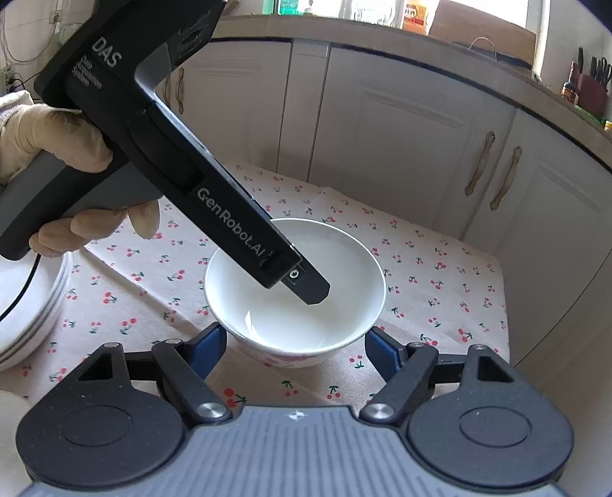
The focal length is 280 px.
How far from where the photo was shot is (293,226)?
19.4 cm

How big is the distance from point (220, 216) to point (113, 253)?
25.1 centimetres

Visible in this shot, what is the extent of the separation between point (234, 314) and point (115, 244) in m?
0.222

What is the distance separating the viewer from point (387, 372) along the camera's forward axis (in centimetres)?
10.7

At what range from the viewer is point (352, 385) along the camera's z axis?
193 mm

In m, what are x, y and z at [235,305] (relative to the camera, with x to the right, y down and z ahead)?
(-0.035, 0.025, 0.162)

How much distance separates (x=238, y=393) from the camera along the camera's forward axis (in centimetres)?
18.0

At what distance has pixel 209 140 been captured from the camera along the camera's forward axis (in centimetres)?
72.8

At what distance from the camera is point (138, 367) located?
0.082 metres

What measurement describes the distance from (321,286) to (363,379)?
96mm

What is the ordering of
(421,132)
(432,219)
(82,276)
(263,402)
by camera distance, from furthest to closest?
1. (432,219)
2. (421,132)
3. (82,276)
4. (263,402)

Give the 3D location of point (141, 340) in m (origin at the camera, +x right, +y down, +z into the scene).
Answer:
(-0.123, 0.063, 0.198)

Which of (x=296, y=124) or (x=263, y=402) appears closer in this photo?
(x=263, y=402)

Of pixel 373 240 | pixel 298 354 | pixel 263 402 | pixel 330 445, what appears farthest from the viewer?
pixel 373 240

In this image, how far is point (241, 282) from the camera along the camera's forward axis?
17.3 centimetres

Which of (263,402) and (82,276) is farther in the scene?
(82,276)

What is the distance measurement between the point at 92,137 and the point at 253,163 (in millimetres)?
655

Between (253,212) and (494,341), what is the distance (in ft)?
0.901

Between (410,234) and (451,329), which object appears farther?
(410,234)

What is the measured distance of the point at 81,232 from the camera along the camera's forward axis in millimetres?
115

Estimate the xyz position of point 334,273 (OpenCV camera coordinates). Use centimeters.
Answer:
(2.5, 0.8, 19.0)

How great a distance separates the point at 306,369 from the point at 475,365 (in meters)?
0.147

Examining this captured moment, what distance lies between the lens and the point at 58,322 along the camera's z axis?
190 millimetres
